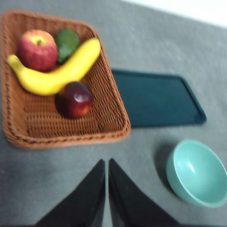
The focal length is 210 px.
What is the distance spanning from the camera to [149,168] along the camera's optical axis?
414 millimetres

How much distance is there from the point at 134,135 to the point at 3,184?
0.249 meters

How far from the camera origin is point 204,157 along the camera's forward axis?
1.425 feet

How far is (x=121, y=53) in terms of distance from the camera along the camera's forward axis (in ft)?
1.903

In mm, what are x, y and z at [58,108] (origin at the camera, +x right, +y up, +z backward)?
(-100, 9, -383)

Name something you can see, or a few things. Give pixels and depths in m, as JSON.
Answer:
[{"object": "plum", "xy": [76, 98], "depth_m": 0.346}]

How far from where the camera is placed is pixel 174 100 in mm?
558

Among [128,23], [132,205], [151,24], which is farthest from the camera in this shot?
[151,24]

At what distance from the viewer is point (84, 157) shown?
14.54 inches

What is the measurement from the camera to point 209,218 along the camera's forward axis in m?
0.408

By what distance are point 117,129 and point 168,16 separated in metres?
0.655

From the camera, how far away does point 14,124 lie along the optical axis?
28.6 centimetres

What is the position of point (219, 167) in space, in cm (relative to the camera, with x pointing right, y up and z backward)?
(20.2, -10.3, -41.8)

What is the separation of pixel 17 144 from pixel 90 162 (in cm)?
13.4

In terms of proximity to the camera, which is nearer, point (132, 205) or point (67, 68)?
point (132, 205)

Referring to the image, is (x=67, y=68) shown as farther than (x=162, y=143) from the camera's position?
No

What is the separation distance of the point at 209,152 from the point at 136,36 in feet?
1.335

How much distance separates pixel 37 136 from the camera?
1.129ft
